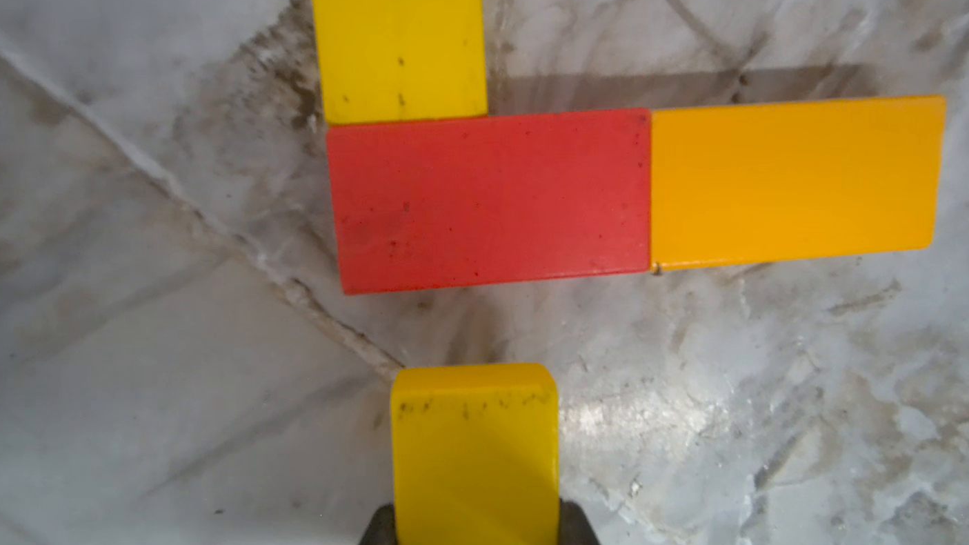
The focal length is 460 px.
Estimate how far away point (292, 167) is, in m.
0.098
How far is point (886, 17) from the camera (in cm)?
10.4
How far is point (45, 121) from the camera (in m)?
0.093
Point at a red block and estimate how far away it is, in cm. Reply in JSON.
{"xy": [472, 199], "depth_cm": 8.8}
